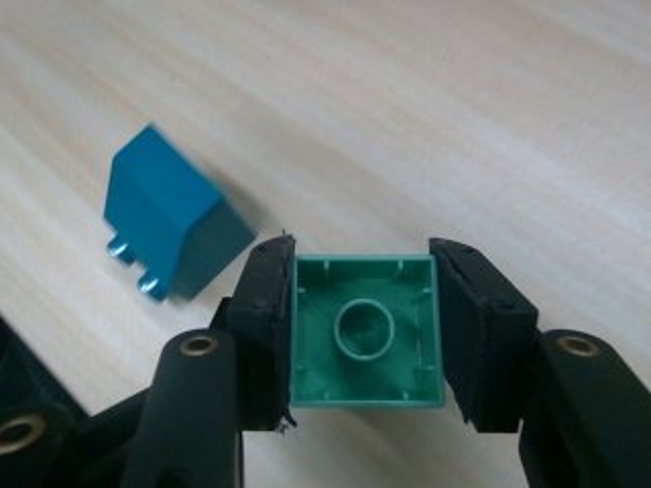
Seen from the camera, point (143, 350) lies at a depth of 131 mm.
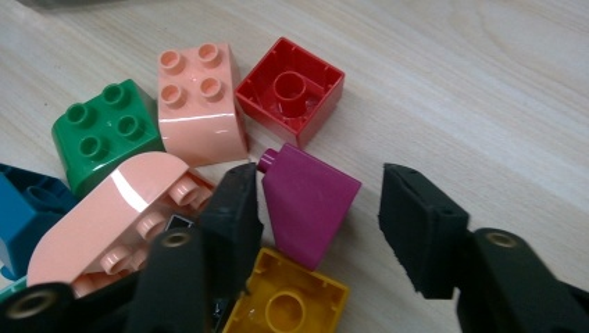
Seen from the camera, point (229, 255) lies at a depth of 68 mm.
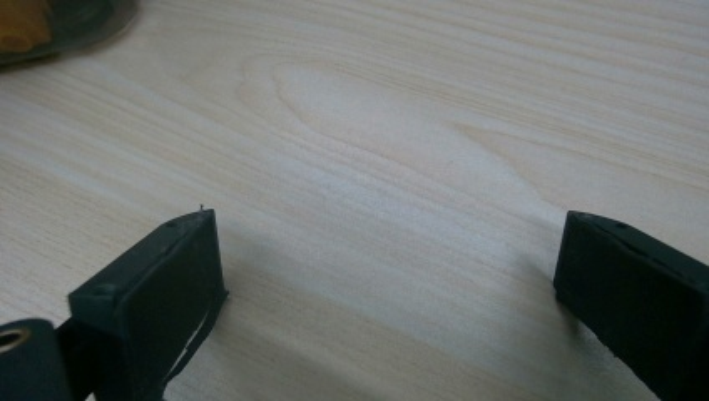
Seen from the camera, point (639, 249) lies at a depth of 66 mm.
